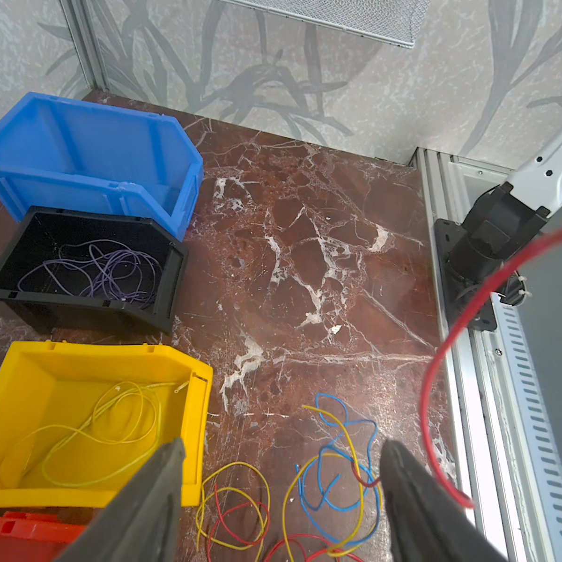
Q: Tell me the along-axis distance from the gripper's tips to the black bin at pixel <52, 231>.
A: 315 millimeters
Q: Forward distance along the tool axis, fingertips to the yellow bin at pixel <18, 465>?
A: 123 millimeters
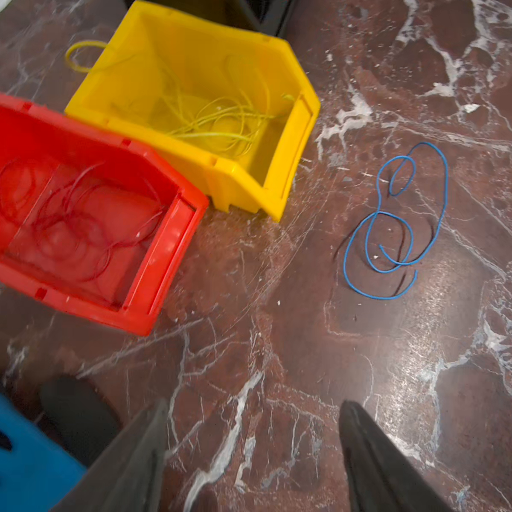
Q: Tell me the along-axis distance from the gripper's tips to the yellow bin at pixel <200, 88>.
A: 285 millimeters
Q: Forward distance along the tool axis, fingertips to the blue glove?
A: 51 millimeters
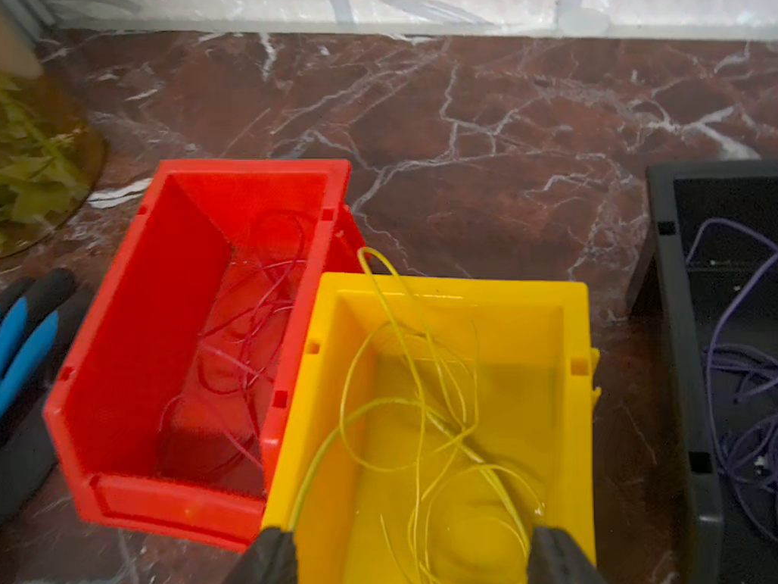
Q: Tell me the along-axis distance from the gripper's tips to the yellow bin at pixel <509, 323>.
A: 133 millimeters
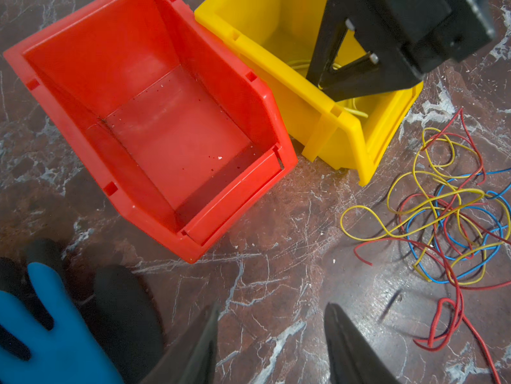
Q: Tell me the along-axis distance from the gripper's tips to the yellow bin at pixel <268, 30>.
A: 236 millimeters
